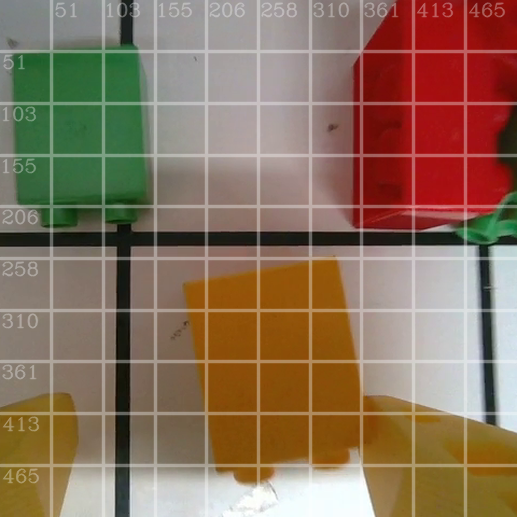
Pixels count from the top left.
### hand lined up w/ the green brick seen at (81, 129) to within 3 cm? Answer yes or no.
No.

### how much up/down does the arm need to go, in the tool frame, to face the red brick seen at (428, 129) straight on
Up 5.8 cm.

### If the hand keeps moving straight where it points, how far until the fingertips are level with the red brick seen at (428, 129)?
2.2 cm.

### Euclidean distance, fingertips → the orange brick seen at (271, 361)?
2.1 cm.

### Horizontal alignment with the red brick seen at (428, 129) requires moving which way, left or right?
Right.

